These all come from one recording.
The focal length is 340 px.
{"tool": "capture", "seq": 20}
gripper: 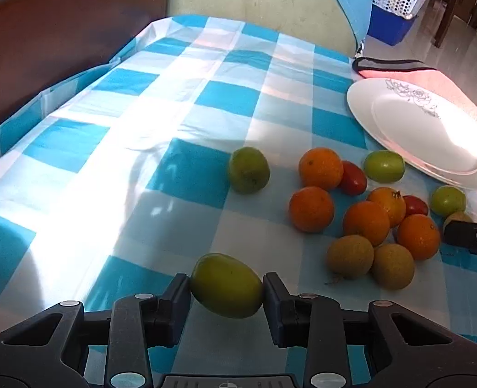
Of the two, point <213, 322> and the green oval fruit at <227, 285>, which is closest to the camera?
The green oval fruit at <227, 285>

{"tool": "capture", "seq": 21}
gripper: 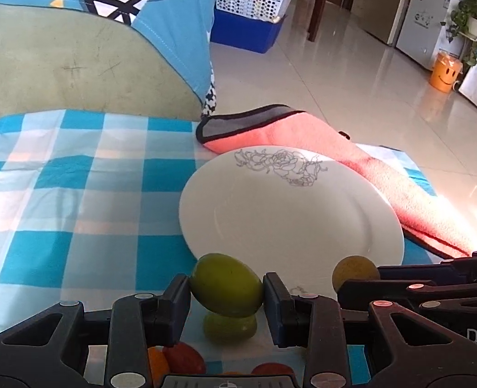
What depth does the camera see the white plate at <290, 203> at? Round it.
33 centimetres

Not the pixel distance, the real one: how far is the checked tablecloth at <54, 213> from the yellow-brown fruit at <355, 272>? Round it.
25 centimetres

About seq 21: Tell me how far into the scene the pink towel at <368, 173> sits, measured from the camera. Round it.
35 centimetres

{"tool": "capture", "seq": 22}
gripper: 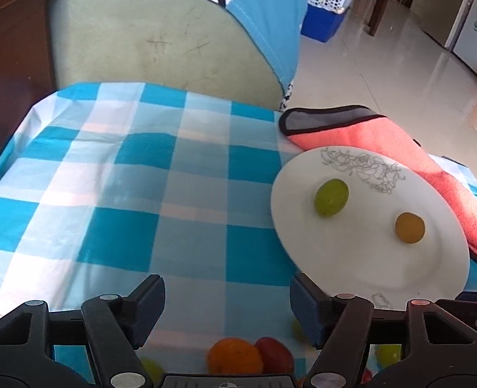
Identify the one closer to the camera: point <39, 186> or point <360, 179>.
Point <39, 186>

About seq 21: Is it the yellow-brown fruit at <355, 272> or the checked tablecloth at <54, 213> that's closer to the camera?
The yellow-brown fruit

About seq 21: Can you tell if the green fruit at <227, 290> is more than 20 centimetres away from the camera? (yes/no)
No

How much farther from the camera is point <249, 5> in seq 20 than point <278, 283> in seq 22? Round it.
22 centimetres

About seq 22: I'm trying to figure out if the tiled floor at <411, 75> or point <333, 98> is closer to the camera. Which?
Point <333, 98>

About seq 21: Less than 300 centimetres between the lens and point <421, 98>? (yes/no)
Yes

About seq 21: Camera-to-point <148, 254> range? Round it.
26 centimetres

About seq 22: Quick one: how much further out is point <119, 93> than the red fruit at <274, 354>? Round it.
20 centimetres

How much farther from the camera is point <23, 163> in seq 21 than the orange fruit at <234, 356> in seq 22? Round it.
15 centimetres

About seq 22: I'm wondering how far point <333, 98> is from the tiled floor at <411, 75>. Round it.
81 centimetres

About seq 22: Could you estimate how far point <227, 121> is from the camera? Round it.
40 centimetres

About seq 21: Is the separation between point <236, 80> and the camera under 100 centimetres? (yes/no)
No

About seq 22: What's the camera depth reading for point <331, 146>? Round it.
36 centimetres

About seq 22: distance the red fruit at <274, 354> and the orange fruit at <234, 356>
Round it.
3 centimetres

